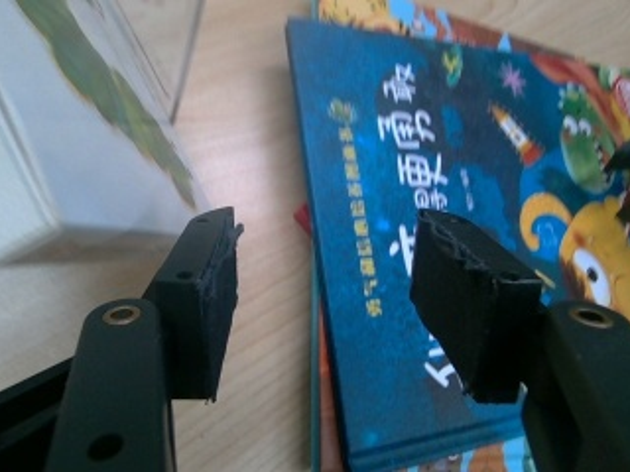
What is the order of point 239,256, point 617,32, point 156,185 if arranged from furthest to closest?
point 617,32
point 239,256
point 156,185

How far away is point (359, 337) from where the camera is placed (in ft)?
0.61

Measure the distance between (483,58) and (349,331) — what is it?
0.627 feet

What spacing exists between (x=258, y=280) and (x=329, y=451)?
8.1 centimetres

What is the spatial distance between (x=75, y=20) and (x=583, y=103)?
30.4 cm

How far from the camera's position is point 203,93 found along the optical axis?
0.22m

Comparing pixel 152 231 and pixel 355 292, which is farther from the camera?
pixel 355 292

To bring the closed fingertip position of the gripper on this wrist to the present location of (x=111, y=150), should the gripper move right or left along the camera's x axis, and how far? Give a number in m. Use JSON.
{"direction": "left", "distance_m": 0.054}

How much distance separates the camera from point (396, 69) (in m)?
0.24

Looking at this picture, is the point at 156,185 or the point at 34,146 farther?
the point at 156,185

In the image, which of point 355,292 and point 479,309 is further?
point 355,292

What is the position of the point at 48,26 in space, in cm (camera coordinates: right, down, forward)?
(-6.9, -5.4, 10.5)

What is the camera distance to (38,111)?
0.262ft

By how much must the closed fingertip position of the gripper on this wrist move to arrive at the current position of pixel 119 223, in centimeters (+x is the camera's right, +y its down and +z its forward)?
(-4.5, -0.5, -2.1)

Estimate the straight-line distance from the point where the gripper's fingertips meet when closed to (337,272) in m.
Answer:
0.08

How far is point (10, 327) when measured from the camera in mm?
160

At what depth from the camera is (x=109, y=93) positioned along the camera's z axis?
12.9cm

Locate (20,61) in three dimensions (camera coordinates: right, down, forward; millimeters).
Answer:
(-59, -35, 81)

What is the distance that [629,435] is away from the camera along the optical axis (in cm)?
5.0

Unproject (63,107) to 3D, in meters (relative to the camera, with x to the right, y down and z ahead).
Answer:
(-0.056, -0.029, 0.091)

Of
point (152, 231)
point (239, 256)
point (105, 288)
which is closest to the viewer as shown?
point (152, 231)

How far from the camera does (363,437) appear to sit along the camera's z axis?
177mm

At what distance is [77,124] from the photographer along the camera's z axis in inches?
3.70

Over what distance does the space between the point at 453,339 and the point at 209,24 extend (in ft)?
0.71

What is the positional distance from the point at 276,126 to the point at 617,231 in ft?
0.71

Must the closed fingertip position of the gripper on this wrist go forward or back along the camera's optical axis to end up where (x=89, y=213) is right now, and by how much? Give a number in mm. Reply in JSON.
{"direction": "back", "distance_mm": 32}

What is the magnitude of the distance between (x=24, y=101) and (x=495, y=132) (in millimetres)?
240
